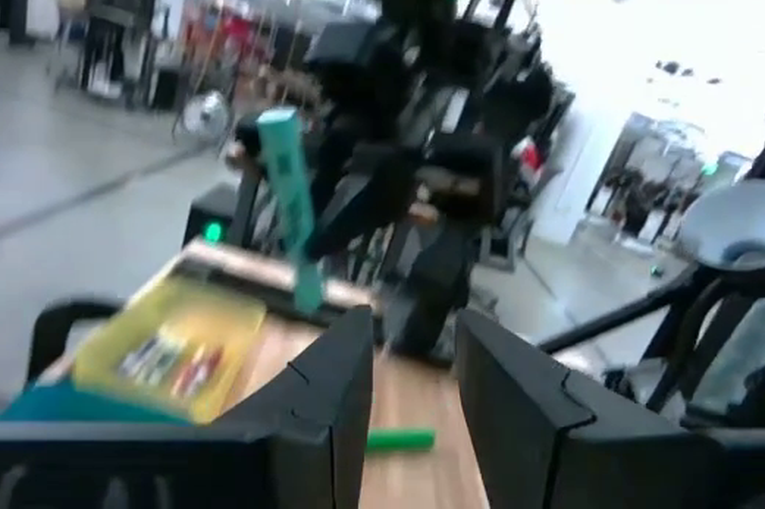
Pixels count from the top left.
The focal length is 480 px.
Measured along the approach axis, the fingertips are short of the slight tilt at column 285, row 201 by 6.2 inches.
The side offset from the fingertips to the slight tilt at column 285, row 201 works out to 2.4 inches to the left.
